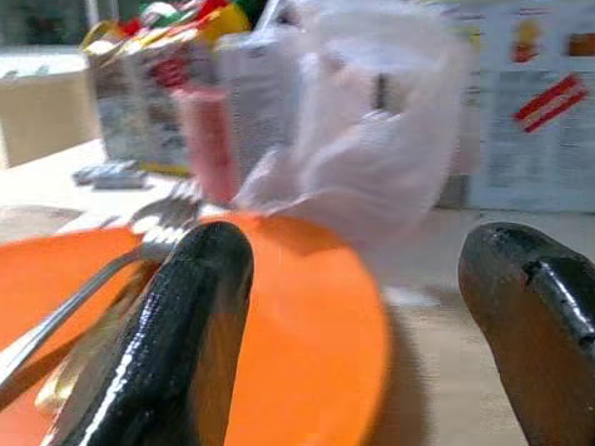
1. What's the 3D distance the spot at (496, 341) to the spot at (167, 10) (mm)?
About 534 millimeters apart.
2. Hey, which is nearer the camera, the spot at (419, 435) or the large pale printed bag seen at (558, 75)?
That's the spot at (419, 435).
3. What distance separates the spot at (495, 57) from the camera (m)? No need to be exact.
0.30 meters from the camera.
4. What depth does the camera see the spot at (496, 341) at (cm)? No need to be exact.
9 centimeters, roughly.
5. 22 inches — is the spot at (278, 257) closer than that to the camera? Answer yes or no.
Yes.
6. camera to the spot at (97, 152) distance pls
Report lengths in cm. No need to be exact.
Its depth is about 57 centimeters.
